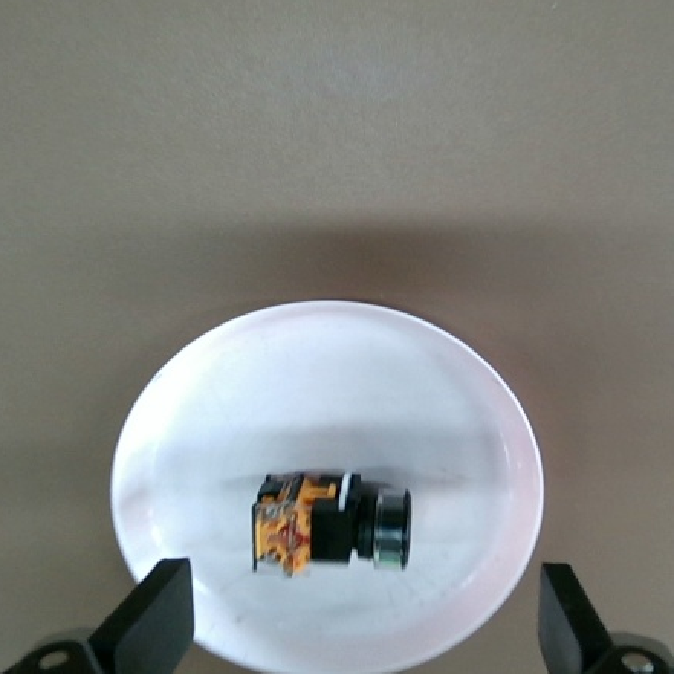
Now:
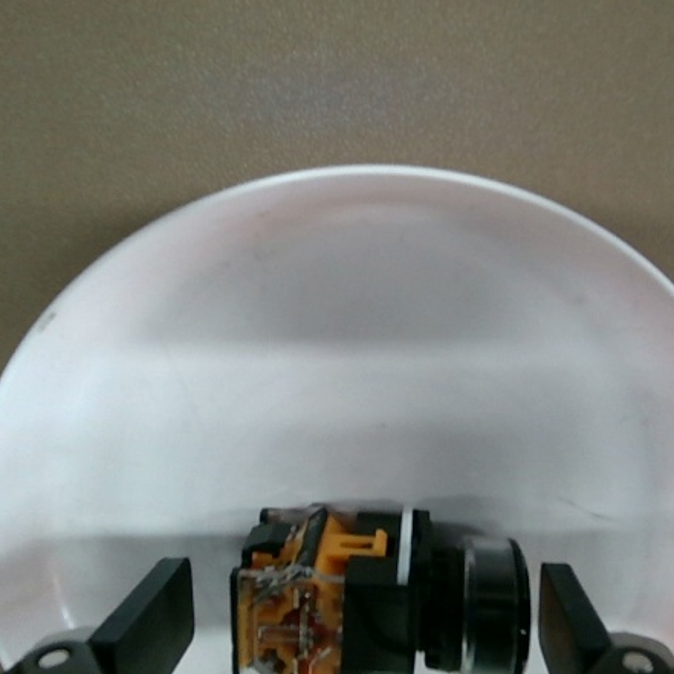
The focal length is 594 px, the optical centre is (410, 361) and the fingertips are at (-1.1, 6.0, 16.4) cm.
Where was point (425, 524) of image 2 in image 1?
[357, 482]
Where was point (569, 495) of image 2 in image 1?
[442, 466]
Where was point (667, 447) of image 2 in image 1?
[495, 440]
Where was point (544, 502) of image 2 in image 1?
[428, 469]
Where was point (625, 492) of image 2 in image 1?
[474, 465]
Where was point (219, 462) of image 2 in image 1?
[242, 448]
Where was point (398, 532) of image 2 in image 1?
[340, 485]
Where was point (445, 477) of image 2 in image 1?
[370, 455]
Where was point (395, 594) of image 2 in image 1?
[338, 516]
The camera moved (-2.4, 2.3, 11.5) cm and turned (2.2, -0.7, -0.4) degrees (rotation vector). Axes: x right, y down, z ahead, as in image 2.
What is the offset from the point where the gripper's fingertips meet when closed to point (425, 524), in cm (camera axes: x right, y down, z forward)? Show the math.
Same point in image 1: (357, 482)
Lens distortion: small
With the camera's turn undone = (357, 482) rotated by (-2.2, 0.7, 0.4) degrees = (363, 505)
Disparity in x = 363 − 425 = -62 px
Pixels from centre = 363 − 410 = -47 px
Depth = (focal length × move right − pixels from centre × move ahead) / disparity = (594 × (-2.4) − (-47) × 11.5) / (-62) = (-1425.6 − (-540.5)) / (-62) = -885.1 / (-62) = 14.3 cm
Right of the camera = (x − centre x) × depth / focal length = (425 − 410) × 14.3 / 594 = 0.4 cm
Down from the camera = (y − centre y) × depth / focal length = (524 − 361) × 14.3 / 594 = 3.9 cm
From the fingertips = (right, down, depth) − fingertips = (0.4, 3.9, 14.3) − (-1.1, 6.0, 16.4) = (1.5, -2.1, -2.1) cm
Between the fingers? no
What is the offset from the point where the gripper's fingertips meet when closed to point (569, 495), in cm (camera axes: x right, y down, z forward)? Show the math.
Same point in image 1: (442, 466)
Lens distortion: small
With the camera's turn undone = (442, 466) rotated by (-2.2, 0.7, 0.4) degrees = (449, 490)
Disparity in x = 449 − 569 = -120 px
Pixels from centre = 449 − 410 = 39 px
Depth = (focal length × move right − pixels from centre × move ahead) / disparity = (594 × (-2.4) − 39 × 11.5) / (-120) = (-1425.6 − 448.5) / (-120) = -1874.1 / (-120) = 15.6 cm
Right of the camera = (x − centre x) × depth / focal length = (569 − 410) × 15.6 / 594 = 4.2 cm
Down from the camera = (y − centre y) × depth / focal length = (495 − 361) × 15.6 / 594 = 3.5 cm
From the fingertips = (right, down, depth) − fingertips = (4.2, 3.5, 15.6) − (-1.1, 6.0, 16.4) = (5.3, -2.5, -0.8) cm
Between the fingers? no
